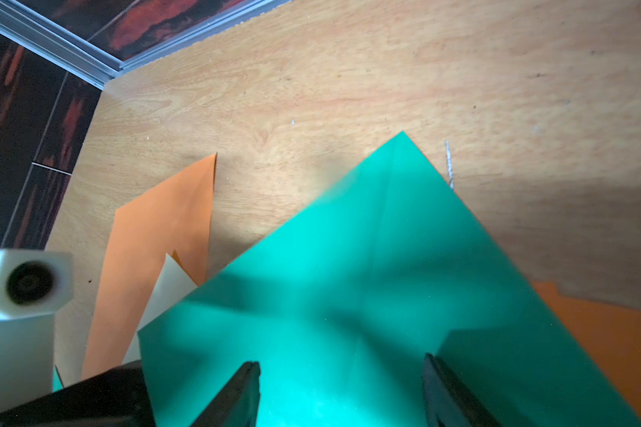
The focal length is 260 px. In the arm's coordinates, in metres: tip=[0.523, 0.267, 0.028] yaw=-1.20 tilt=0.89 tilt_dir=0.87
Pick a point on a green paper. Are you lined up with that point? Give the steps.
Green paper: pixel (382, 279)
Where the gripper would land if lowered straight down: (348, 369)
Error right in the image ≈ 0.016 m
Error up in the image ≈ 0.032 m
Image right, in the arm's axes = (cos(yaw), sin(yaw)) = (cos(-1.20), sin(-1.20)) = (0.362, -0.932)
Image up, in the arm's axes = (-sin(yaw), cos(yaw)) = (0.932, 0.362)
Move = error right · image right + error up · image up = 0.016 · (0.362, -0.932) + 0.032 · (0.932, 0.362) = (0.036, -0.003) m
New position = tip + move = (0.523, 0.267) + (0.036, -0.003) = (0.559, 0.264) m
Distance to move = √(0.036² + (-0.003)²) = 0.036 m
Lined up (within 0.02 m)? 0.036 ≥ 0.02, so no
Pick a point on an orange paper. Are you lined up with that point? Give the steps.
Orange paper: pixel (163, 224)
Where the gripper would land if lowered straight down: (348, 369)
Error right in the image ≈ -0.196 m
Error up in the image ≈ 0.090 m
Image right, in the arm's axes = (cos(yaw), sin(yaw)) = (cos(-1.20), sin(-1.20)) = (0.362, -0.932)
Image up, in the arm's axes = (-sin(yaw), cos(yaw)) = (0.932, 0.362)
Move = error right · image right + error up · image up = -0.196 · (0.362, -0.932) + 0.090 · (0.932, 0.362) = (0.013, 0.215) m
New position = tip + move = (0.523, 0.267) + (0.013, 0.215) = (0.536, 0.482) m
Distance to move = √(0.013² + 0.215²) = 0.215 m
Lined up (within 0.02 m)? 0.215 ≥ 0.02, so no
